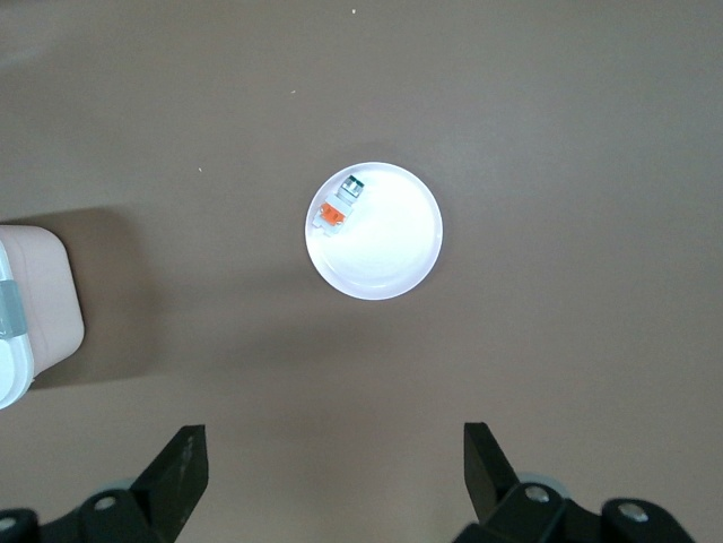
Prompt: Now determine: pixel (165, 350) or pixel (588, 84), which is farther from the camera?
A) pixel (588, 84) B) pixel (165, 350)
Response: B

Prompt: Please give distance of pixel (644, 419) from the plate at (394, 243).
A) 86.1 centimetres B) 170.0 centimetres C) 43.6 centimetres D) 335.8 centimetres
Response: C

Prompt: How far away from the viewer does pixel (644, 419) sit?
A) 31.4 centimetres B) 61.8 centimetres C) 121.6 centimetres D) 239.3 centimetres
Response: B

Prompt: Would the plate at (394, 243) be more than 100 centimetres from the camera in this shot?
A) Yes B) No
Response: B

